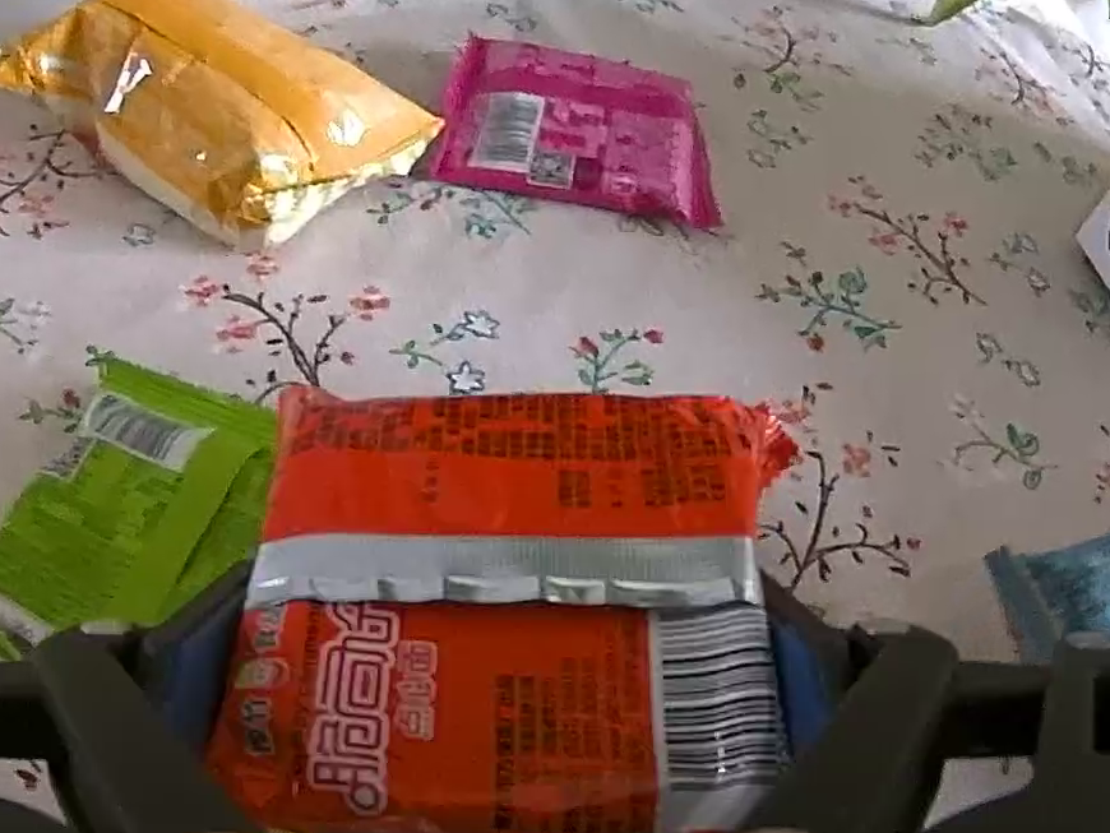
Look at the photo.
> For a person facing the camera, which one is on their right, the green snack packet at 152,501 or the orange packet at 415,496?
the green snack packet
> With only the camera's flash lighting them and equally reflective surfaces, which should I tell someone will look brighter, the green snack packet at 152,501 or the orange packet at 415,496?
the orange packet
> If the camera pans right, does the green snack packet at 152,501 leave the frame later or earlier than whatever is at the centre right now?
earlier
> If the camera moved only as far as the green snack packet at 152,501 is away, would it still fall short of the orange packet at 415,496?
no
